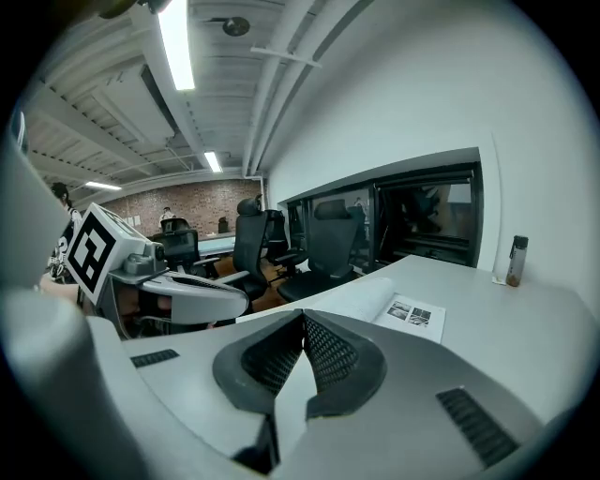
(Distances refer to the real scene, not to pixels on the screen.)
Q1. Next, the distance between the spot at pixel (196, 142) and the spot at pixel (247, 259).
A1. ~268 cm

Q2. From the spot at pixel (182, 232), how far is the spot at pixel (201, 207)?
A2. 295 cm

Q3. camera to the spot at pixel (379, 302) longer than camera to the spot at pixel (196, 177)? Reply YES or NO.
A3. NO

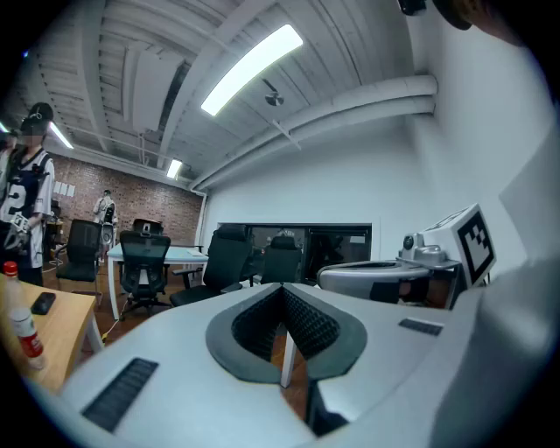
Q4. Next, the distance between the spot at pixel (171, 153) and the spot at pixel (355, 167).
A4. ~378 cm

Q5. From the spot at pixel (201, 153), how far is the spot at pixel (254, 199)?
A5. 170 cm

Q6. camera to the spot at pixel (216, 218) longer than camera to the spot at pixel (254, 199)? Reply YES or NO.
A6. YES

